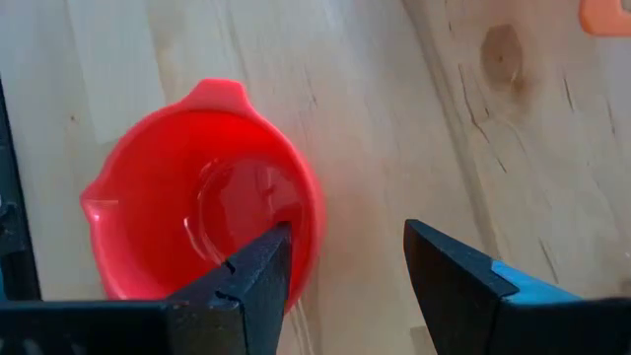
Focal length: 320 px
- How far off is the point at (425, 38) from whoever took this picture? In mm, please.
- 140 mm.
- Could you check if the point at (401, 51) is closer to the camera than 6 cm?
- No.
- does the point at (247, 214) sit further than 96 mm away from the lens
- Yes.
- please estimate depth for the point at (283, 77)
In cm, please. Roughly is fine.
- 15 cm.
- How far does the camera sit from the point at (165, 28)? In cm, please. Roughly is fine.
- 16 cm.
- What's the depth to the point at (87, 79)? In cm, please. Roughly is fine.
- 17 cm.
